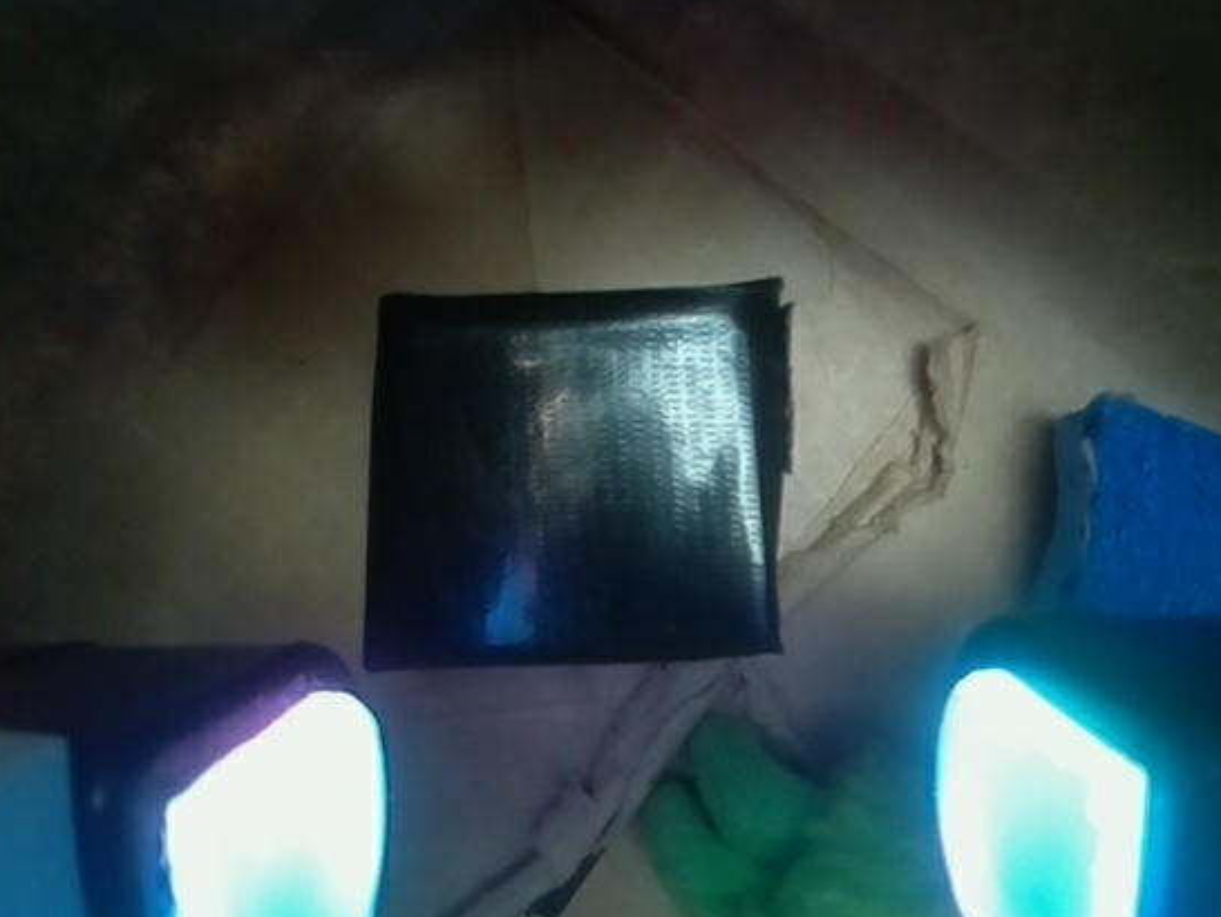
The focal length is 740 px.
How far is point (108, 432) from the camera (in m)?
0.103
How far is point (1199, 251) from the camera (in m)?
0.090
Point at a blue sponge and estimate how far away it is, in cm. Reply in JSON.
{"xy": [1177, 522], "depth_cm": 8.5}
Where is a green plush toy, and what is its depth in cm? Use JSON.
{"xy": [788, 868], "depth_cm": 8.4}
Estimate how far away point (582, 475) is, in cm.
8.1
